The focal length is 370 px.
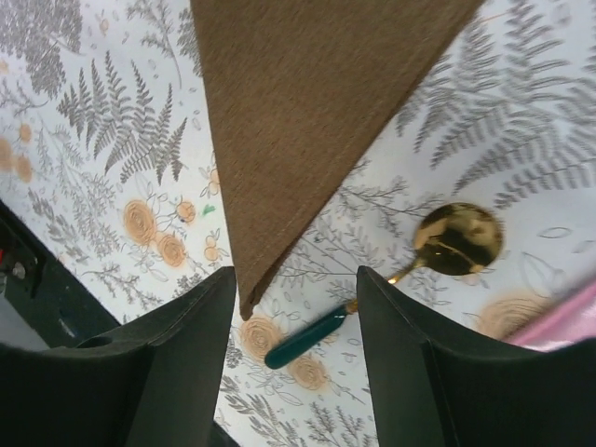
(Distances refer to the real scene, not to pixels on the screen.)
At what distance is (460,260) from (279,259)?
122mm

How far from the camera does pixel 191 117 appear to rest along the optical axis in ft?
0.871

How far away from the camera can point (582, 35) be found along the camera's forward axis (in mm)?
159

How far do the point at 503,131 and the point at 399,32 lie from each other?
7.4 centimetres

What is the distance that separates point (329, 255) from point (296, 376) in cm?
10.1

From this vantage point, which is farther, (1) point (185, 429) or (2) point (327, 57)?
(2) point (327, 57)

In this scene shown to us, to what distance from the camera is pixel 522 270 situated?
188mm

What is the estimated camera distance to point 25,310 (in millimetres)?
446

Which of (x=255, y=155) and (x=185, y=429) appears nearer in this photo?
(x=185, y=429)

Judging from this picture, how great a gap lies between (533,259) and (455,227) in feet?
0.168

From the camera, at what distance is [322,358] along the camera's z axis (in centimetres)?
25.7

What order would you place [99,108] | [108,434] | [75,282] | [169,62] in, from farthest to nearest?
[75,282] > [99,108] > [169,62] > [108,434]

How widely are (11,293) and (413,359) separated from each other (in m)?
0.541

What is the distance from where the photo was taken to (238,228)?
0.265 metres

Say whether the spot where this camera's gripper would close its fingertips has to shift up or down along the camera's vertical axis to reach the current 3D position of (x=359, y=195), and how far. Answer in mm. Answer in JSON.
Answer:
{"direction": "up", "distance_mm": 39}

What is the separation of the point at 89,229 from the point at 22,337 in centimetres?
23.6

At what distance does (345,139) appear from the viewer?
0.705ft

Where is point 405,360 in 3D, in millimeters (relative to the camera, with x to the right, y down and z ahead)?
(24, 30, 82)

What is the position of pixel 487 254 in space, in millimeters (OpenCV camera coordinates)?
(89, 13, 170)

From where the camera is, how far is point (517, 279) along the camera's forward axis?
0.624ft

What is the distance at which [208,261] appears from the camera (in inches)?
11.31

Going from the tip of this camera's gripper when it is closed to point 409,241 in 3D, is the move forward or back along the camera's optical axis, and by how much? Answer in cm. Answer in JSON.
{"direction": "forward", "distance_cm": 6.3}

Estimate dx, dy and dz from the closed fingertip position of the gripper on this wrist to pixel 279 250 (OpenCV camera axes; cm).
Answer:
(-1.1, -0.4, 10.4)

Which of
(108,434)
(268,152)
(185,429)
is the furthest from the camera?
(268,152)

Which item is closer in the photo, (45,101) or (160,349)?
(160,349)

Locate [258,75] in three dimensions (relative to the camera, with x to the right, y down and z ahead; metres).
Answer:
(-0.026, -0.097, 0.233)

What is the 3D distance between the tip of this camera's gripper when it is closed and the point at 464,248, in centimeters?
8.3
